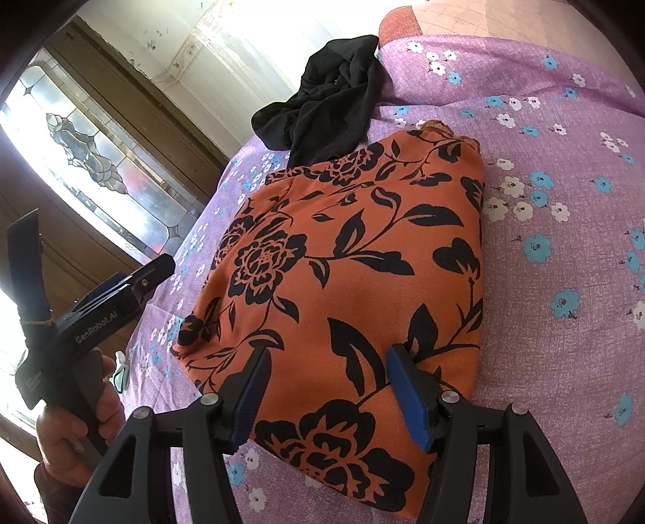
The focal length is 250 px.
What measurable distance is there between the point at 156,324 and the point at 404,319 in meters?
0.46

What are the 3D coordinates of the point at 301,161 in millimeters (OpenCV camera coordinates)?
(-40, -193, 356)

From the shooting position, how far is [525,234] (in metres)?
0.14

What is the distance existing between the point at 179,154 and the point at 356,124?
2.816 feet

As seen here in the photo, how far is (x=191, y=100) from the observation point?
0.75 m

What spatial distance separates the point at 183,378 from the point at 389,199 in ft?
0.95

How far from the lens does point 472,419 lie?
60 millimetres

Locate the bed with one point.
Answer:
[544,282]

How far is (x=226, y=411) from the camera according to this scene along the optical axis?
70 mm

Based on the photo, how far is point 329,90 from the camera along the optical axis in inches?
15.12

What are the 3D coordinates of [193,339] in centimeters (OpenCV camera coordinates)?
(-11.6, 4.9, 19.0)

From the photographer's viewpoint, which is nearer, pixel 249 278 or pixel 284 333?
pixel 284 333

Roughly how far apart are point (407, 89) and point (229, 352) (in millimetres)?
447

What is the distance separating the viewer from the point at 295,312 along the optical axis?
5.87 inches

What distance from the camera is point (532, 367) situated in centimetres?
9.7

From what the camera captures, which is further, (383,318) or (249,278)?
(249,278)

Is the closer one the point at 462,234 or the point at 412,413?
the point at 412,413

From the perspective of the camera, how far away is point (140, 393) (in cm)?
29.1
